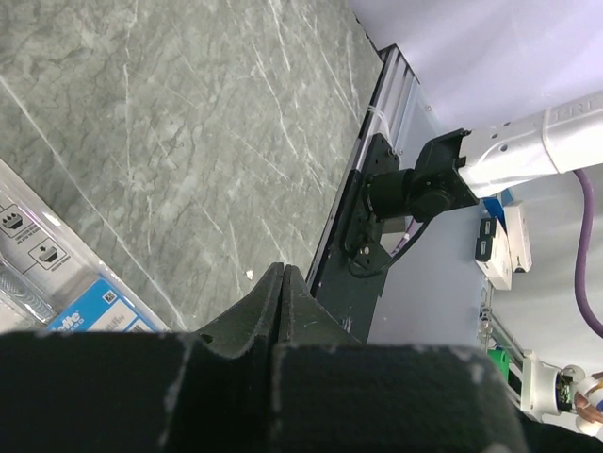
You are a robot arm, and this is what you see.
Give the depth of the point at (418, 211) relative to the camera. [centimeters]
Roughly 45.4 centimeters from the viewpoint.
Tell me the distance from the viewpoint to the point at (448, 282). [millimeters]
696 millimeters.
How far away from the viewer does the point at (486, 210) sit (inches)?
The depth is 35.1 inches.
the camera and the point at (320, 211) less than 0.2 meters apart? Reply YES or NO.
NO
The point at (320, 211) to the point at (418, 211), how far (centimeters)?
Roughly 12.1 centimeters.
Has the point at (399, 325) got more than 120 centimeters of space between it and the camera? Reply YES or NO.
NO
